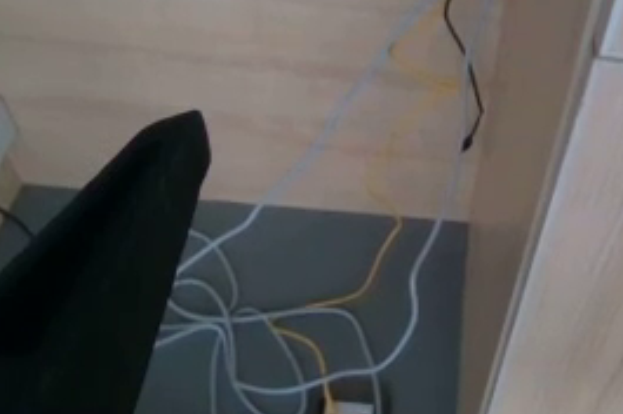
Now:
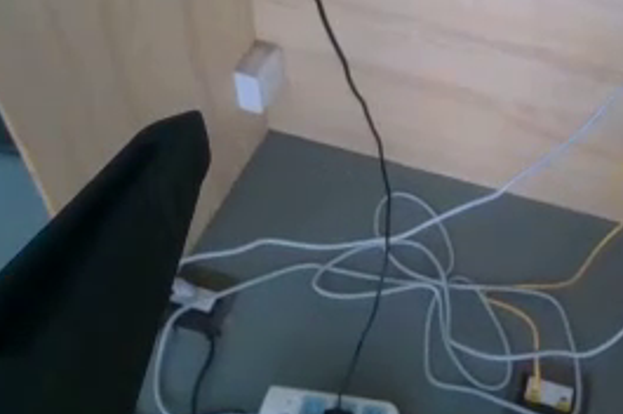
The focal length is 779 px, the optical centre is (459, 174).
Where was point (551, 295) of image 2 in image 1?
[343, 309]
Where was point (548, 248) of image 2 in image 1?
[340, 259]
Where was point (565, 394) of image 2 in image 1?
[364, 411]
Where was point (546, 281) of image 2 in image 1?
[337, 294]
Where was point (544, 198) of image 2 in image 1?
[332, 207]
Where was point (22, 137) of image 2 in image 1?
out of view
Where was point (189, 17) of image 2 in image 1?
out of view
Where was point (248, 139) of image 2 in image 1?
out of view
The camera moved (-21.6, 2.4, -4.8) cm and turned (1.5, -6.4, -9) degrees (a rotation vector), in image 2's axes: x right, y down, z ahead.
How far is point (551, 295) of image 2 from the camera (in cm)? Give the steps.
Match in image 1: (343, 309)
Lens distortion: small
With the camera's turn undone = (343, 309) rotated by (-1.5, 6.4, 9) degrees = (409, 315)
Parallax in x = 409 − 551 = -142 px
Pixels from centre = 409 − 459 = -50 px
Depth = (focal length × move right − pixels from centre × move ahead) ÷ parallax = (779 × (-21.6) − (-50) × (-4.8)) ÷ (-142) = (-16826.4 − 240) ÷ (-142) = -17066.4 ÷ (-142) = 120.2 cm
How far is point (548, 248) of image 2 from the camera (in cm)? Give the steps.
Match in image 1: (340, 259)
Lens distortion: small
With the camera's turn undone = (340, 259) rotated by (-1.5, 6.4, 9) degrees = (414, 266)
Parallax in x = 414 − 548 = -134 px
Pixels from centre = 414 − 459 = -45 px
Depth = (focal length × move right − pixels from centre × move ahead) ÷ parallax = (779 × (-21.6) − (-45) × (-4.8)) ÷ (-134) = (-16826.4 − 216) ÷ (-134) = -17042.4 ÷ (-134) = 127.2 cm
